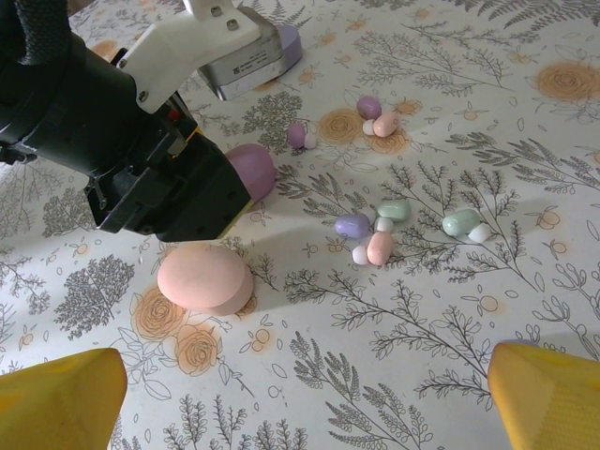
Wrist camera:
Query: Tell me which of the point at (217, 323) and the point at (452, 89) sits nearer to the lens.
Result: The point at (217, 323) is closer.
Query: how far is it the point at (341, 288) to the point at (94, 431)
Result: I get 16.1 centimeters.
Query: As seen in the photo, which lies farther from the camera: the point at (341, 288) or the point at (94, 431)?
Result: It would be the point at (341, 288).
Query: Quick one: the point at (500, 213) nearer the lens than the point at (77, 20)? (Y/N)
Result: Y
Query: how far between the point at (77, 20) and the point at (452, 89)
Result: Just about 54.1 centimeters.
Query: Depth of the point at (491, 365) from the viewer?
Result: Approximately 9.4 centimeters.
